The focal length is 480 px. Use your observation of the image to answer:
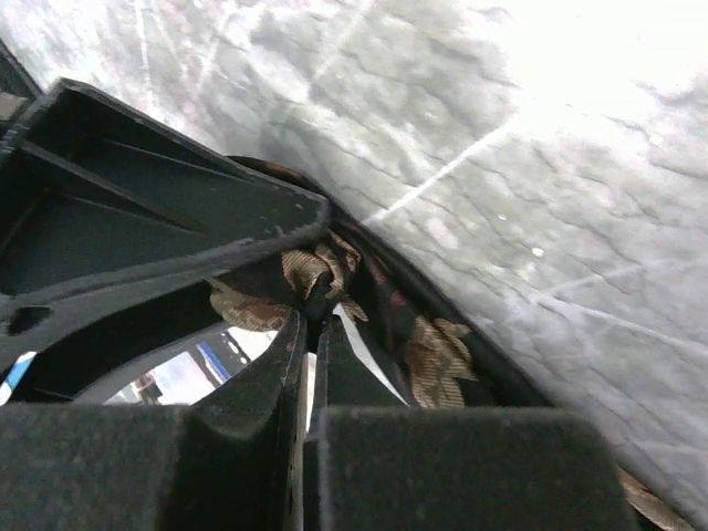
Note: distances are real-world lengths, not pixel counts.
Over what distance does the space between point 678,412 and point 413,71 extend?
8.8 centimetres

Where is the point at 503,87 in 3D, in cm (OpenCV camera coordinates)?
(2.8, -3.3, 9.1)

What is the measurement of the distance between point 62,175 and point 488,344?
12.0 centimetres

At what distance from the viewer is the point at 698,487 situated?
0.103m

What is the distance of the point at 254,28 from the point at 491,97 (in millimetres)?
78

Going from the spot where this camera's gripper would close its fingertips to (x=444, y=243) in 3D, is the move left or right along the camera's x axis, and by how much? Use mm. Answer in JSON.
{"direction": "right", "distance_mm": 34}

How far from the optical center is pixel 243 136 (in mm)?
172

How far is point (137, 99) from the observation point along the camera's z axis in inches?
9.16

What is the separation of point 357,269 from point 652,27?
0.310 feet

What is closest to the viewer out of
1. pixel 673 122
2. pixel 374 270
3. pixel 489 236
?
pixel 673 122

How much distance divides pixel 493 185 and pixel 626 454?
0.070 meters

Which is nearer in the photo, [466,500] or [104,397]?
[466,500]

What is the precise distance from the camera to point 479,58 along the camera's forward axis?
0.091m

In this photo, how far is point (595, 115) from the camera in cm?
8.1

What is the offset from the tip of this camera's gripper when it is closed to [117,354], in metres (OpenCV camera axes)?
(-0.065, 0.011, 0.003)

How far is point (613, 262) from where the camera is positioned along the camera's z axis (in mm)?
92

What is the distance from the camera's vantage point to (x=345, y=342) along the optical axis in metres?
0.115

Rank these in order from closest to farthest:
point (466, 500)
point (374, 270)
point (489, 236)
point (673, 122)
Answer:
point (466, 500), point (673, 122), point (489, 236), point (374, 270)

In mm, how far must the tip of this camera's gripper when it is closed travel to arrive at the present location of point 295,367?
52

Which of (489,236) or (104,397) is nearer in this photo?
(489,236)

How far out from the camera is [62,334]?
11.5 centimetres

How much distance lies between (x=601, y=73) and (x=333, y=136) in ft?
0.239

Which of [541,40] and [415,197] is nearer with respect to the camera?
[541,40]

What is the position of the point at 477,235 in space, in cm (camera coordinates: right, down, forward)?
(2.9, -0.7, 11.4)

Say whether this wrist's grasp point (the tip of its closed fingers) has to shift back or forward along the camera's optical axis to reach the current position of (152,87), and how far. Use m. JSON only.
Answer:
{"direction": "forward", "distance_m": 0.062}

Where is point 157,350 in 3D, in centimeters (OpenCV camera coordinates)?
(-6.5, 2.8, 15.5)

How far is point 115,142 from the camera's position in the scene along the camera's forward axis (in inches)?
5.33
